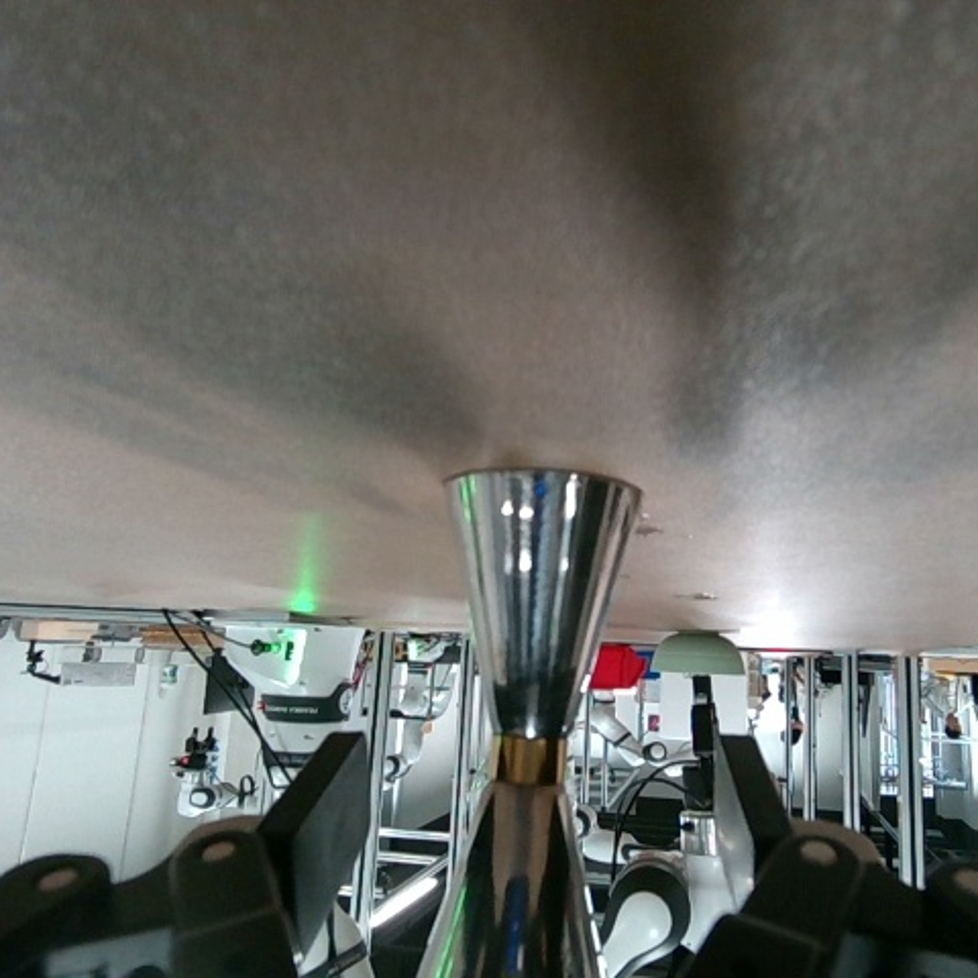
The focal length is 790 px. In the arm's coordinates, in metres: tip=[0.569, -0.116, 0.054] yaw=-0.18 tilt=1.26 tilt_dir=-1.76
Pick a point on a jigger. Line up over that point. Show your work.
Jigger: at (538, 612)
Going straight down, the gripper lands at: (548, 506)
Error right in the picture ≈ 0.000 m
Error up in the picture ≈ 0.021 m, ignoring height (the point only appears below the landing spot because of the viewpoint)
Picture right, in the arm's axes = (cos(yaw), sin(yaw)) = (cos(-0.18), sin(-0.18)) = (0.984, -0.179)
Picture up, in the arm's axes = (-sin(yaw), cos(yaw)) = (0.179, 0.984)
Move = error right × picture right + error up × picture up = 0.000 × (0.984, -0.179) + 0.021 × (0.179, 0.984) = (0.004, 0.021) m
Goal = tip + move = (0.569, -0.116) + (0.004, 0.021) = (0.573, -0.095) m
Length of the move = √(0.004² + 0.021²) = 0.021 m
Already lined up (within 0.02 m)? 0.021 ≥ 0.02, so no
